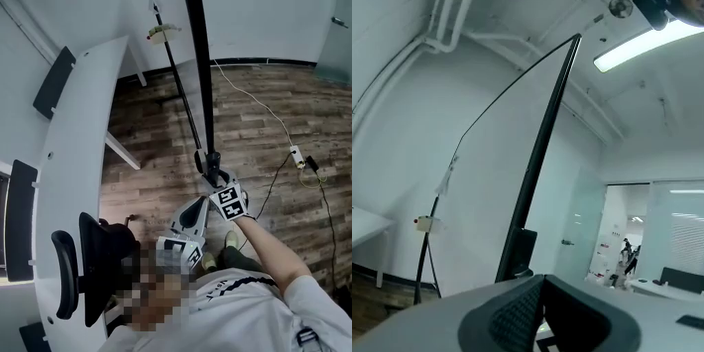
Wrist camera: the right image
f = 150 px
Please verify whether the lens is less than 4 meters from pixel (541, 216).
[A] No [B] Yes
[B]

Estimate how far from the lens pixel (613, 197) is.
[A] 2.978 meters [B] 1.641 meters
[A]

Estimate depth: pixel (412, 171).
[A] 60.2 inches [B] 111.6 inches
[A]

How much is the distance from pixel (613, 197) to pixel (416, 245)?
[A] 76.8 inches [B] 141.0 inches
[B]

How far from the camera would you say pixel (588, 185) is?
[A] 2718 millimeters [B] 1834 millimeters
[A]

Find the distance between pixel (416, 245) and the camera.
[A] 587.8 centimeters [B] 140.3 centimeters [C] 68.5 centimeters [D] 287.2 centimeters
[B]

